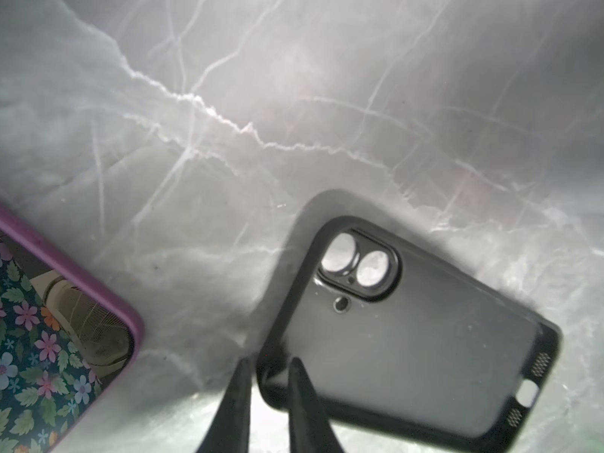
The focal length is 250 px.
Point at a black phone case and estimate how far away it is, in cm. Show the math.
Location: (418, 364)
Edge pixels: (370, 428), (451, 265)
Span in pixels = √((451 - 370)² + (428 - 265)²) = 182 px
Real span ≈ 8.1 cm
Distance from the camera = focal length · real span / span in pixels = 250 · 8.1 / 182 = 11.1 cm
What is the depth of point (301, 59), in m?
0.086
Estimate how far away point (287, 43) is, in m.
0.085
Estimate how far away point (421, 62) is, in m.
0.097
